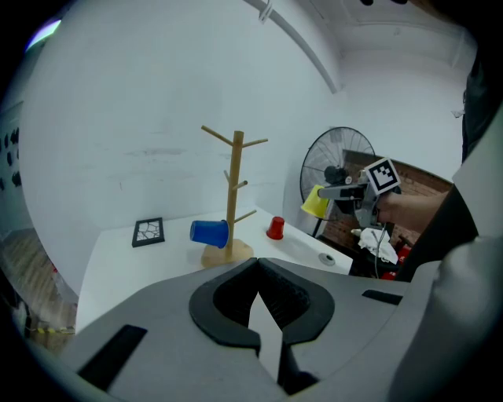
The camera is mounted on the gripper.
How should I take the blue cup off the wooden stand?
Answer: Hold the cup gently and slide it outward along its peg, taking care not to tip the stand.
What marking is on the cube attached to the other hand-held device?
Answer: It has a black-and-white square marker pattern, like a simple blocky code.
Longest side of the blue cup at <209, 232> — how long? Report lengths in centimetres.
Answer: The estimate for the length of the blue cup at <209, 232> is 8.4 cm.
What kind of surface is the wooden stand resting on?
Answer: It is resting on a white tabletop next to a white wall.
